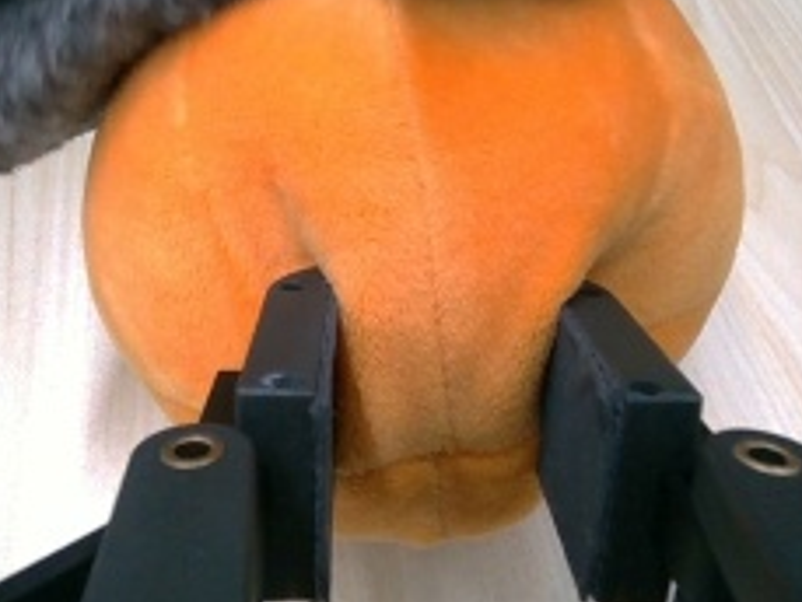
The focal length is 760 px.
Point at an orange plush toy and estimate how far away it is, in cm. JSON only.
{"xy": [446, 131], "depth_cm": 9.1}
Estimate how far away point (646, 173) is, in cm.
9.2
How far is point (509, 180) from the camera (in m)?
0.08
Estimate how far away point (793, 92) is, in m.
0.27
